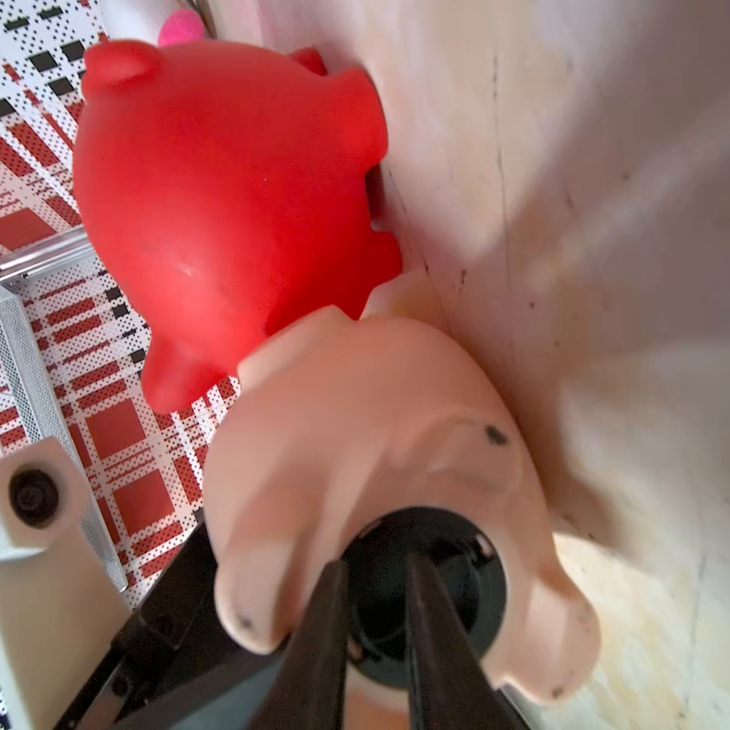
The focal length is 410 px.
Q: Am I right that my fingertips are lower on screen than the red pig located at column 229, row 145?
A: yes
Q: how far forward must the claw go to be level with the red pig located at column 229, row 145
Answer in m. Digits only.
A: 0.065
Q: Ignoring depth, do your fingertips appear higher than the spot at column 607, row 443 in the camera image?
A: no
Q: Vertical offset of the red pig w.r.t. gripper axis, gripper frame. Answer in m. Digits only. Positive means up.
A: 0.087
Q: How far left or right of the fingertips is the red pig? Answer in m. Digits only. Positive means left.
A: 0.042
